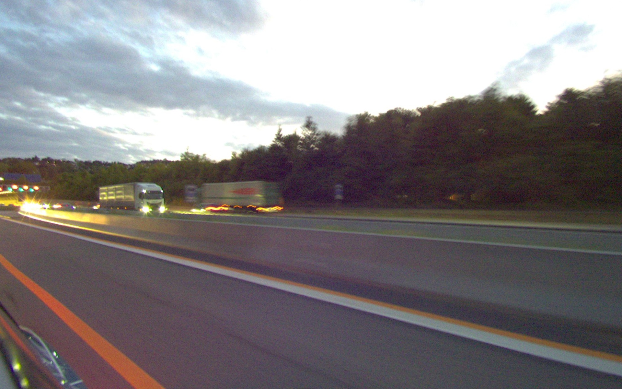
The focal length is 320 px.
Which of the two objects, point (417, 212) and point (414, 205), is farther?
point (414, 205)

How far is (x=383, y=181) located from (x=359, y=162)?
13.1 ft

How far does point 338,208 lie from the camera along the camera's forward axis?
41.0 meters

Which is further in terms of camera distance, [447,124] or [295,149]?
[295,149]

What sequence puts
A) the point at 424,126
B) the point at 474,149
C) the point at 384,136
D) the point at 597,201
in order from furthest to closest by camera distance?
the point at 384,136, the point at 424,126, the point at 474,149, the point at 597,201

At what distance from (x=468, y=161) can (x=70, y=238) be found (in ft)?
114

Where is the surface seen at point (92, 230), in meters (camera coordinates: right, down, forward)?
(-10.22, 1.74, 15.45)

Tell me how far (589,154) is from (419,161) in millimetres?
14209

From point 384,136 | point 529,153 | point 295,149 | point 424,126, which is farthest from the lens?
point 295,149

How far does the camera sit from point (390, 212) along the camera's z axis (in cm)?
3127

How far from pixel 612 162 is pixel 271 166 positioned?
39354 millimetres

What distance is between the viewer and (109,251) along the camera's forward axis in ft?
31.3

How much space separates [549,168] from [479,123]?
9456 mm

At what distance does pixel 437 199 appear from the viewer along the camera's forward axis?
1341 inches

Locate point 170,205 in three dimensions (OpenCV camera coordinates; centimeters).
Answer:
(-2931, 247, 7005)

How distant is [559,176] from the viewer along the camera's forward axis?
27.4 metres

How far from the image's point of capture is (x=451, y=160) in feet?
114

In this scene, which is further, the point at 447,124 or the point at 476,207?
the point at 447,124

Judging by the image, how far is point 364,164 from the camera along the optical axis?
3997 cm

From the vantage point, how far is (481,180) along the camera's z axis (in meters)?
30.4

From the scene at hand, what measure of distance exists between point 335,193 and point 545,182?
22069mm

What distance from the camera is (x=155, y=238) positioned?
35.8 feet

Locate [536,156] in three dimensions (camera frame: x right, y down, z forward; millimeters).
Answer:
(21792, -3379, 30522)
